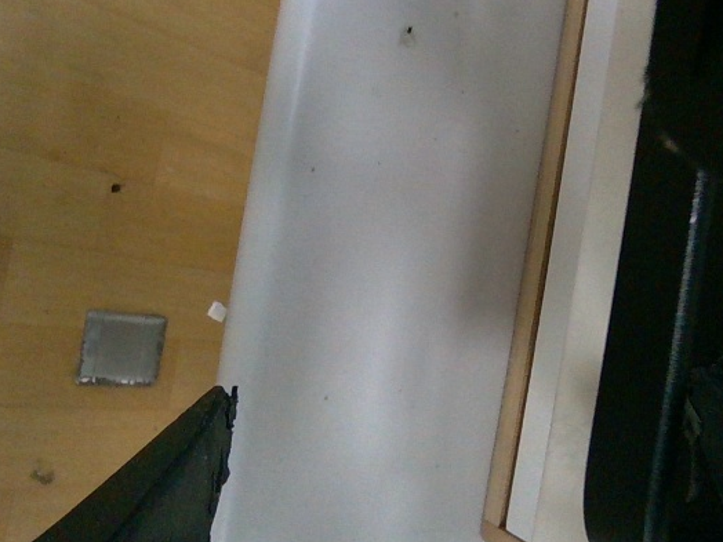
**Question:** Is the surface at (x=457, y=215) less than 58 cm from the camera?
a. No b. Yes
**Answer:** b. Yes

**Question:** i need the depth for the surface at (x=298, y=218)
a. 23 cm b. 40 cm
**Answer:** a. 23 cm

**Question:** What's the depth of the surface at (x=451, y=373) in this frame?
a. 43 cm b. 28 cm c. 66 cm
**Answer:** b. 28 cm

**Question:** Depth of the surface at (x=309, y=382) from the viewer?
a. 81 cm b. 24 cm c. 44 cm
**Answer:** b. 24 cm

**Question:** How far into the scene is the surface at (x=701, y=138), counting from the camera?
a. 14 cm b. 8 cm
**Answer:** b. 8 cm

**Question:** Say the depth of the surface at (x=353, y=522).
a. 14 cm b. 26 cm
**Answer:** b. 26 cm

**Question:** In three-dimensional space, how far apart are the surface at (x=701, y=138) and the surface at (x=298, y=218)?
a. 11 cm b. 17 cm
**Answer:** b. 17 cm

